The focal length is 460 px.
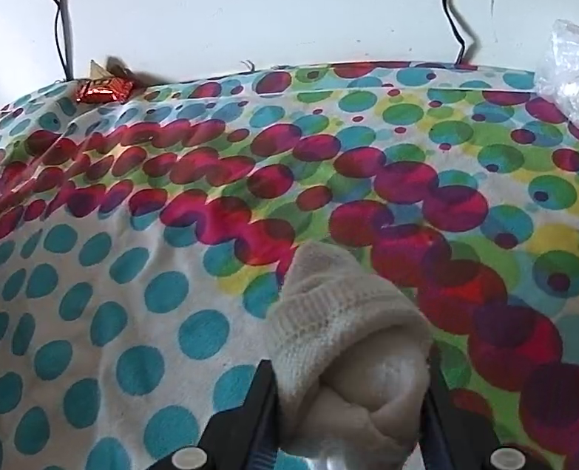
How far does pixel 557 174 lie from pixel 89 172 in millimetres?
307

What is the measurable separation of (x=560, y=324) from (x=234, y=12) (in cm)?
30.5

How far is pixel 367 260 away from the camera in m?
0.192

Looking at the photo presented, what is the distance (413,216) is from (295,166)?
7.6 centimetres

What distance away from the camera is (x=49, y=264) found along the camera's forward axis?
0.819 ft

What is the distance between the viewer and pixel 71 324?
21.4cm

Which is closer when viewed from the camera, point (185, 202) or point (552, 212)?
point (552, 212)

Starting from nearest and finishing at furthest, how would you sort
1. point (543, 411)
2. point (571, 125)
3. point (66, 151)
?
point (543, 411), point (571, 125), point (66, 151)

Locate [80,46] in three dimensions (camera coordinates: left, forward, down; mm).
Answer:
(213, 394, -188)

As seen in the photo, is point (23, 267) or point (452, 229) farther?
point (23, 267)

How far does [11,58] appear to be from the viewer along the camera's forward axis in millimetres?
440

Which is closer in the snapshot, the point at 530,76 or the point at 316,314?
the point at 316,314

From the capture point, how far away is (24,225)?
29.7 centimetres

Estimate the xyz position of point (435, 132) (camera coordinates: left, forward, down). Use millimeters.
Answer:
(-81, 240, -58)

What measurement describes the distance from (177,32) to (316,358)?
1.087ft

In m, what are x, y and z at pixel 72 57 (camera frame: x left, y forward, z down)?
(0.230, 0.409, -0.184)

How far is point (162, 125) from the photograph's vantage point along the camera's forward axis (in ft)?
1.083

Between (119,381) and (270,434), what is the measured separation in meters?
0.116

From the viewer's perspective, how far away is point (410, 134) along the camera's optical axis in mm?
243

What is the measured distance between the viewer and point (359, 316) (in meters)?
0.110

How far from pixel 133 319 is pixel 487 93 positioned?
0.785ft

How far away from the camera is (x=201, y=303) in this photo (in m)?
0.201

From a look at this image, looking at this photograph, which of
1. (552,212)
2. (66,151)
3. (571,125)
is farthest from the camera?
(66,151)
